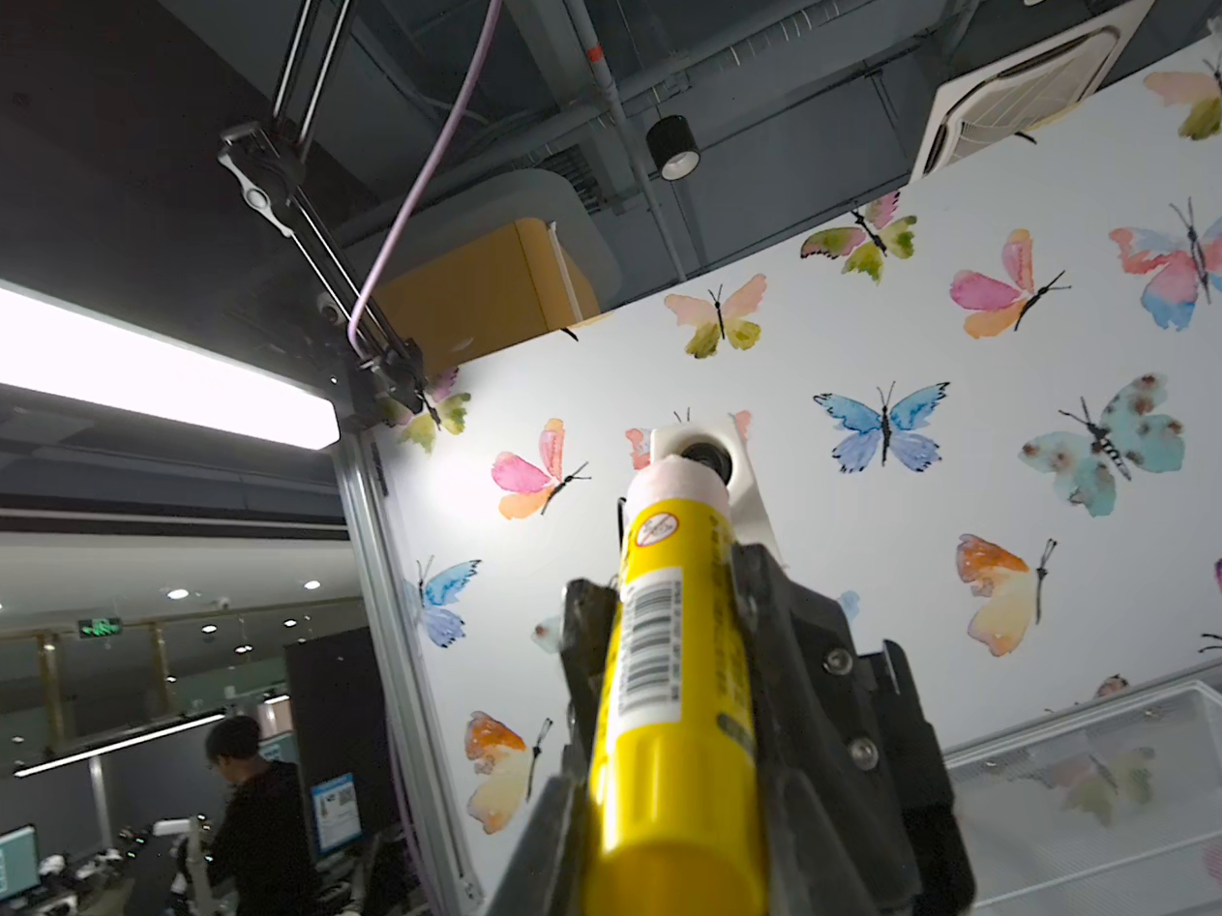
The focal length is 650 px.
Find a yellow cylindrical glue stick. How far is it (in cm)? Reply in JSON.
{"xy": [680, 855], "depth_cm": 7.5}
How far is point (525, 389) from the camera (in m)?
0.760
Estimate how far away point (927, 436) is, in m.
0.685
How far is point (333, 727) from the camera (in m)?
0.763
